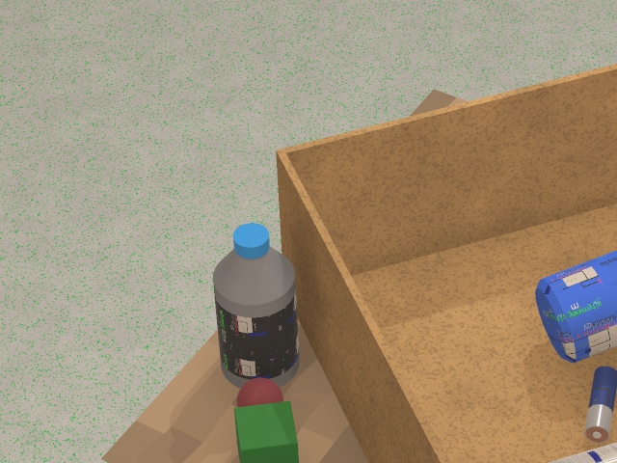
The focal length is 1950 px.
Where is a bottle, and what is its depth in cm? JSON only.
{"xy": [256, 310], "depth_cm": 162.5}
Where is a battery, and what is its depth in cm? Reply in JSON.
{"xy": [601, 404], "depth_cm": 163.8}
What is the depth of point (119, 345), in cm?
273.6
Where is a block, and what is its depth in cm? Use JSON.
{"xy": [266, 433], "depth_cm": 159.6}
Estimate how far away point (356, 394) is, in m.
1.610
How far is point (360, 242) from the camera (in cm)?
176.7
